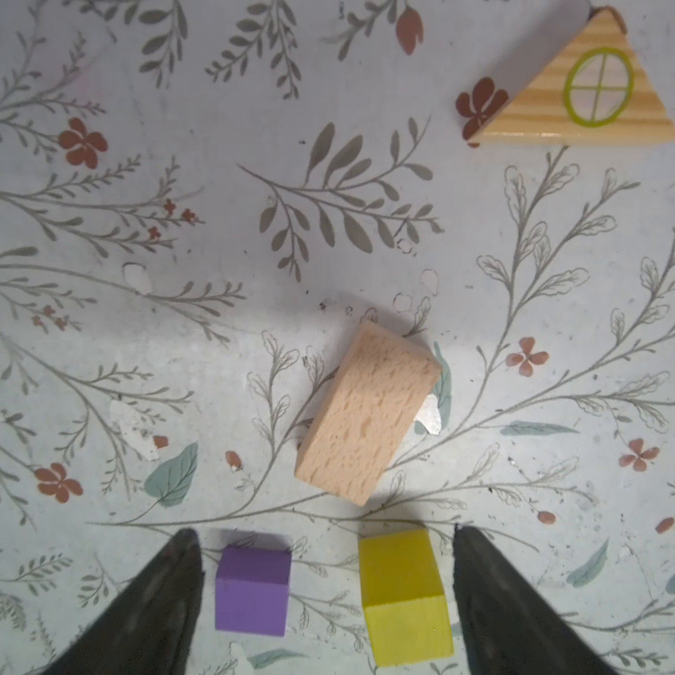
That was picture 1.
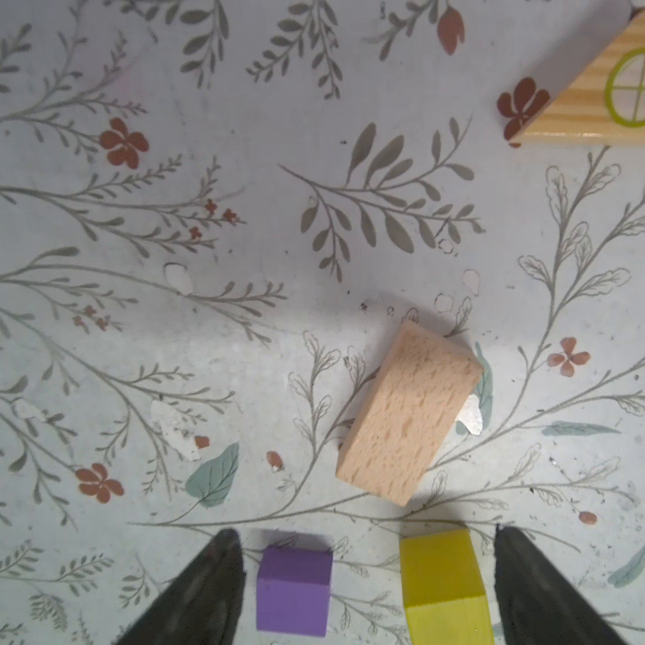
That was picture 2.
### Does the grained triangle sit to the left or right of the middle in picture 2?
right

